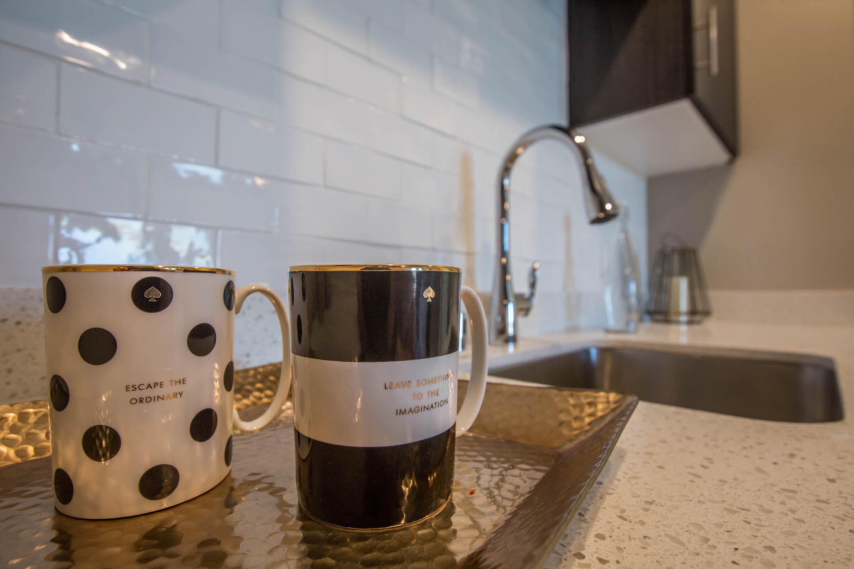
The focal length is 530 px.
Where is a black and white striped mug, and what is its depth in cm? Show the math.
Position in the image: (380, 390)
Edge pixels: (370, 528), (388, 264)
Apparent size = sqrt((388 - 370)^2 + (528 - 264)^2) = 265 px
True size: about 11.9 cm
Distance = focal length * true size / apparent size = 530 * 11.9 / 265 = 23.8 cm
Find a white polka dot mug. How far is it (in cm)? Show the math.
Position in the image: (144, 384)
Edge pixels: (117, 517), (165, 268)
Apparent size = sqrt((165 - 117)^2 + (517 - 268)^2) = 254 px
True size: about 11.8 cm
Distance = focal length * true size / apparent size = 530 * 11.8 / 254 = 24.6 cm
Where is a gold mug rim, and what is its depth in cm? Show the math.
Position in the image: (131, 268)
Edge pixels: (42, 268), (235, 273)
Apparent size = sqrt((235 - 42)^2 + (273 - 268)^2) = 193 px
True size: about 8.8 cm
Distance = focal length * true size / apparent size = 530 * 8.8 / 193 = 24.2 cm
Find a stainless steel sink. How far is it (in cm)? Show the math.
Position in the image: (699, 379)
Edge pixels: (489, 368), (838, 392)
Apparent size = sqrt((838 - 489)^2 + (392 - 368)^2) = 350 px
True size: about 49.7 cm
Distance = focal length * true size / apparent size = 530 * 49.7 / 350 = 75.3 cm
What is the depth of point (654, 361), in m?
0.827
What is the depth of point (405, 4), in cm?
75.3
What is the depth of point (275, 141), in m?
0.584
